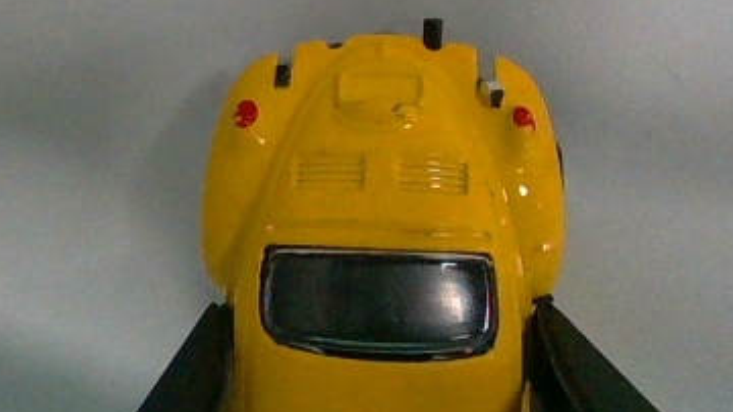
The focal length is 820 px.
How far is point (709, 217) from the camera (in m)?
0.118
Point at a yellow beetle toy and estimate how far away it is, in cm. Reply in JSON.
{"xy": [379, 317], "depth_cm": 8.6}
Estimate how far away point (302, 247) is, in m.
0.088
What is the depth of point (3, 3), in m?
0.133
